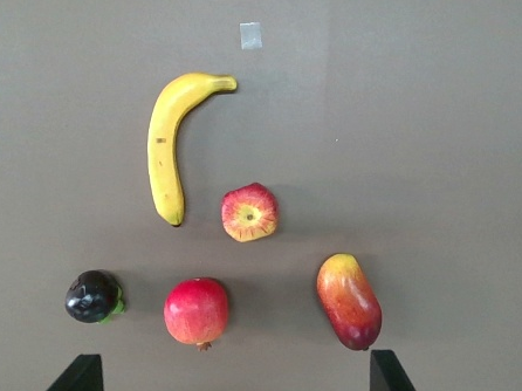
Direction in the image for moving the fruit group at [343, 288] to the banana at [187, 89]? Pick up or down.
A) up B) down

A)

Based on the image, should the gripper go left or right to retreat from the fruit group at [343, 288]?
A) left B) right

A)

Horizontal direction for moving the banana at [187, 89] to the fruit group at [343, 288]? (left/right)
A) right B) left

A)

